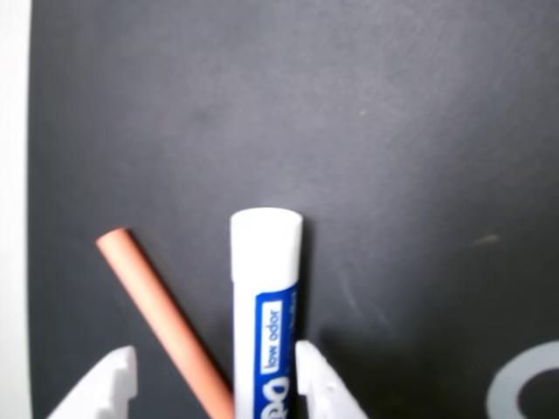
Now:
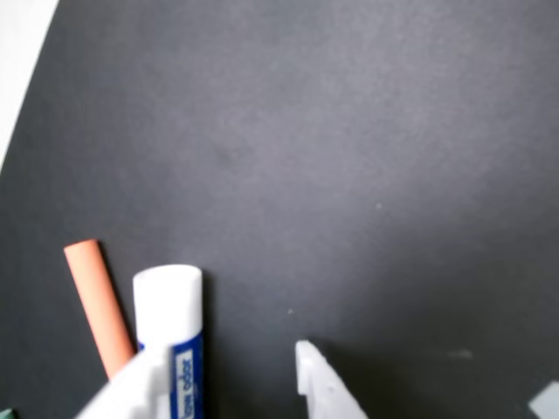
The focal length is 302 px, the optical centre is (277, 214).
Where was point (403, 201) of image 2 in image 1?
[380, 96]
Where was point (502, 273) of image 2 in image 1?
[506, 138]
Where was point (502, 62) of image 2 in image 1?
out of view
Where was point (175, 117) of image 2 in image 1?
[150, 91]
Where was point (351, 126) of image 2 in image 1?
[309, 37]
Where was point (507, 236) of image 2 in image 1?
[499, 97]
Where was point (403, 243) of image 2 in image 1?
[393, 140]
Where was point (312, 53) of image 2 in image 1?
out of view
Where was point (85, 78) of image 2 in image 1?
[67, 85]
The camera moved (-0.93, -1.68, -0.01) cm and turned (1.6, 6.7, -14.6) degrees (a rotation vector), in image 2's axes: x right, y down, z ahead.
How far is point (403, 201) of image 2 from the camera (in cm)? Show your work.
In image 1: (380, 96)
Lens distortion: small
With the camera's turn undone = (380, 96) rotated by (-1.6, -6.7, 14.6) degrees = (365, 134)
Disparity in y = 134 − 201 = -67 px
Pixels from centre = 134 − 214 = -80 px
Depth = (focal length × move down − pixels from centre × move ahead) / disparity = (302 × (-1.68) − (-80) × (-0.01)) / (-67) = (-507.36 − 0.8) / (-67) = -508.16 / (-67) = 7.6 cm
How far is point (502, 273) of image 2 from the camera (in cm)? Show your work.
In image 1: (506, 138)
Lens distortion: small
With the camera's turn undone = (506, 138) rotated by (-1.6, -6.7, 14.6) degrees = (464, 203)
Disparity in y = 203 − 273 = -70 px
Pixels from centre = 203 − 214 = -11 px
Depth = (focal length × move down − pixels from centre × move ahead) / disparity = (302 × (-1.68) − (-11) × (-0.01)) / (-70) = (-507.36 − 0.11) / (-70) = -507.47 / (-70) = 7.2 cm
